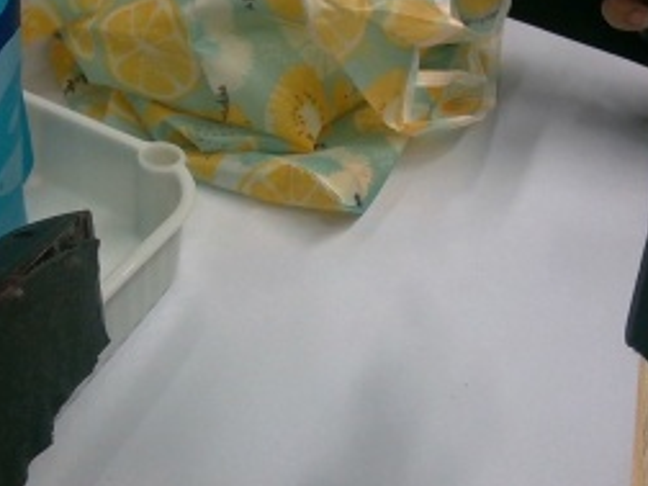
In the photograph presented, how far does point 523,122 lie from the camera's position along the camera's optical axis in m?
0.344

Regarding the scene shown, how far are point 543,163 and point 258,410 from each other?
22.2 centimetres

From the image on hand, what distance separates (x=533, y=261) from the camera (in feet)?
0.832

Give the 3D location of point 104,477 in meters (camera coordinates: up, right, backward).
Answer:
(-0.064, -0.060, -0.154)

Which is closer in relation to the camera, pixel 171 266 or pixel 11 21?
pixel 11 21

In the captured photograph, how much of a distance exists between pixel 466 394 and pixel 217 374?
0.086m

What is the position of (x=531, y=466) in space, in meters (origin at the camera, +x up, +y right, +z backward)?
(-0.072, 0.066, -0.182)

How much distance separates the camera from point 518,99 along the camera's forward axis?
36.5cm

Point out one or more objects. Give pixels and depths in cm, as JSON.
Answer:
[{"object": "lemon bag", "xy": [284, 27], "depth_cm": 22.7}]

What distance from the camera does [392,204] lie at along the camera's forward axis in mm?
262

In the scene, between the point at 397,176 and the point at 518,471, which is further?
the point at 397,176

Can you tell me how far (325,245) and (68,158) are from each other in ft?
0.349

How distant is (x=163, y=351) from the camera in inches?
7.24

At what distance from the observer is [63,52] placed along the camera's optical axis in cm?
24.9

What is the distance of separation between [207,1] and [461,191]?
151 mm

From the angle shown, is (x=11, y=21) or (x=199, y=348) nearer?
(x=11, y=21)

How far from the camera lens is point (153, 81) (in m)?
0.227

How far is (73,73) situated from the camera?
0.252 metres
